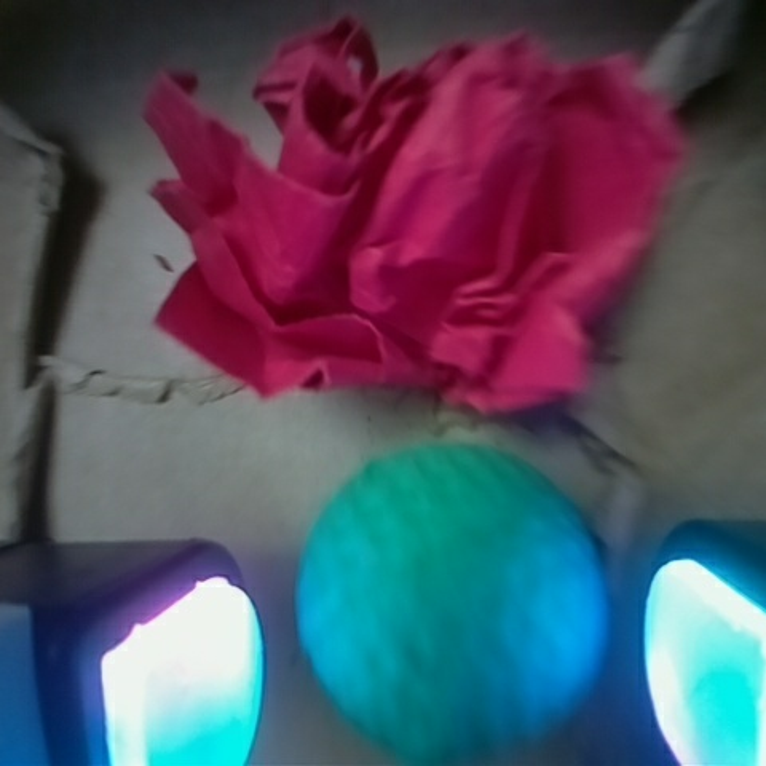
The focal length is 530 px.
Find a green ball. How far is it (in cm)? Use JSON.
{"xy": [450, 599], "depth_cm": 5.5}
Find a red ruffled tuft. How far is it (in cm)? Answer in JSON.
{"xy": [417, 238], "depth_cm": 5.4}
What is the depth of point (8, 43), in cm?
10.0
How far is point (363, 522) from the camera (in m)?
0.06
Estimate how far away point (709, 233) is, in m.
0.08
